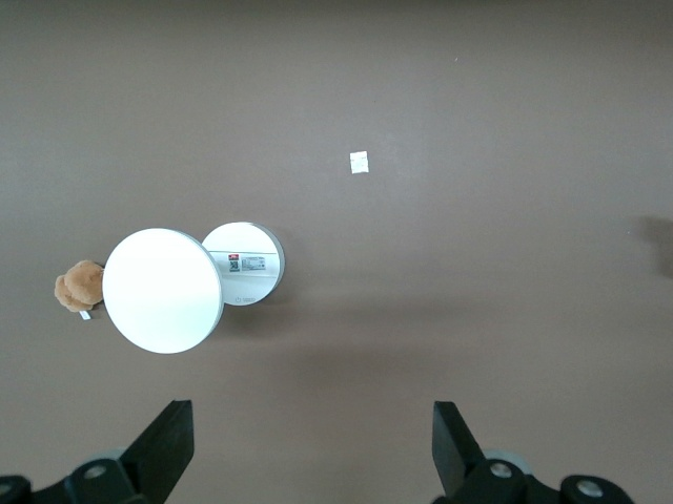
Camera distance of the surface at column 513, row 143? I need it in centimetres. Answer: 56.7
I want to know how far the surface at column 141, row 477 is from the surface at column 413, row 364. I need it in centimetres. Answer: 52.8
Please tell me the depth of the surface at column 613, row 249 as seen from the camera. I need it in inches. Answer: 22.6
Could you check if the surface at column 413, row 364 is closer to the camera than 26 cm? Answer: no
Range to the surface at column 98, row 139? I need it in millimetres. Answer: 594
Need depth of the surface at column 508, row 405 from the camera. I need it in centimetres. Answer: 60.4
